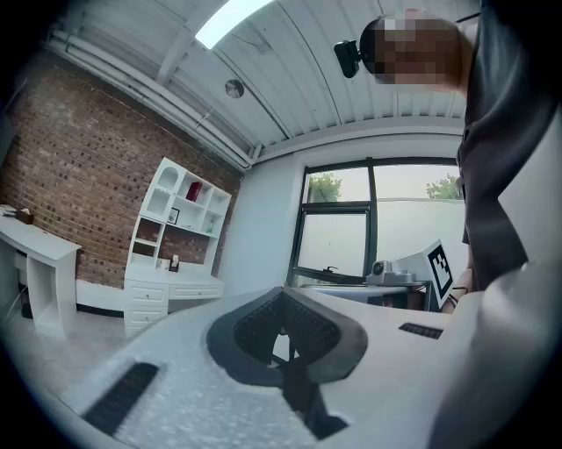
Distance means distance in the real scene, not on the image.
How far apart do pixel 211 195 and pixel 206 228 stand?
0.508 m

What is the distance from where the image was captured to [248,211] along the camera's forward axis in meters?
2.051

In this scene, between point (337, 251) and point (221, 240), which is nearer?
point (337, 251)

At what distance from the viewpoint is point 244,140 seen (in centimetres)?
208.5

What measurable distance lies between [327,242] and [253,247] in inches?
38.32

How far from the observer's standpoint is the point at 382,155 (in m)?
1.437

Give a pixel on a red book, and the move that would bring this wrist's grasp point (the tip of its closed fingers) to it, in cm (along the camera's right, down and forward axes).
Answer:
[193,190], offset (-112.3, -43.7, 137.1)

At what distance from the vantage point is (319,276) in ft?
4.830

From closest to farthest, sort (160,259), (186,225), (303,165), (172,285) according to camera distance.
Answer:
(172,285)
(160,259)
(186,225)
(303,165)

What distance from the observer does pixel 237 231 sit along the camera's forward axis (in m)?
2.049

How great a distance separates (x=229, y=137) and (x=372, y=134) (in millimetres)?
2115

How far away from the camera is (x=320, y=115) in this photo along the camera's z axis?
1435 mm

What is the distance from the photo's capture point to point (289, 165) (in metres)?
1.919

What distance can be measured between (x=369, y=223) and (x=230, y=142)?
2.062 meters

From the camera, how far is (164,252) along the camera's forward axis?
1.355 meters

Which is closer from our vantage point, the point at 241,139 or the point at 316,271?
the point at 316,271

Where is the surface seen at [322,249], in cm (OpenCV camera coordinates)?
(50.3, 35.3, 158.8)

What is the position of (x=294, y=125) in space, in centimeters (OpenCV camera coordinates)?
(18.3, -138.8, 169.1)
